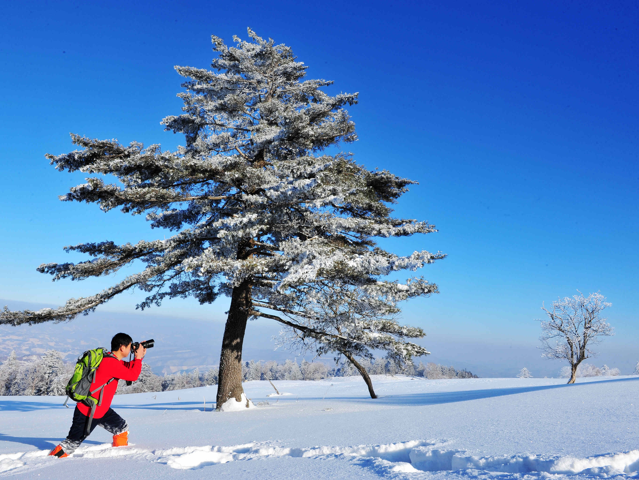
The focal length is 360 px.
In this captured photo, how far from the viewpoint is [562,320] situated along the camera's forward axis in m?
19.5

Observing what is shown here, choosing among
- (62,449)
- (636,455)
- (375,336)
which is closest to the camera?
(636,455)

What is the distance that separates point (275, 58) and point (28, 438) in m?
10.5

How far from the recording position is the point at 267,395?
736 inches

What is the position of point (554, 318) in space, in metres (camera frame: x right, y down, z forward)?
(12.77, 4.25, 19.72)

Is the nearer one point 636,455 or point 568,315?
point 636,455

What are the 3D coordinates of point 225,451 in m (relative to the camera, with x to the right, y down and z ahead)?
(-0.94, 2.10, 3.58)

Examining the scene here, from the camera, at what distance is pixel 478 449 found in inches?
110

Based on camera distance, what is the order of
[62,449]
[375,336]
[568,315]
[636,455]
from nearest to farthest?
[636,455] → [62,449] → [375,336] → [568,315]

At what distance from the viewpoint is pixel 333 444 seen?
11.4 feet

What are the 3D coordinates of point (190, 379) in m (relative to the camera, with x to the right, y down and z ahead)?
(-24.17, 26.16, 67.38)

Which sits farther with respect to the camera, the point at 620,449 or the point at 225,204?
the point at 225,204

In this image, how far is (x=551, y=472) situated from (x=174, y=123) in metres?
12.0

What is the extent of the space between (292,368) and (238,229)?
2504 inches

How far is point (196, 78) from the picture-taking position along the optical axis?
37.4 ft

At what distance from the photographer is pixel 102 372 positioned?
425 cm

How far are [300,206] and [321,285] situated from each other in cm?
207

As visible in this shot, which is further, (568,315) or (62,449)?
(568,315)

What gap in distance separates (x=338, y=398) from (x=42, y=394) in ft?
112

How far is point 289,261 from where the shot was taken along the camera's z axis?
8.41 metres

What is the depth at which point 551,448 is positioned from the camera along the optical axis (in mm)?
2681

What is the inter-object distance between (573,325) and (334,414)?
18.7 m

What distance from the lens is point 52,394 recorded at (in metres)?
34.4
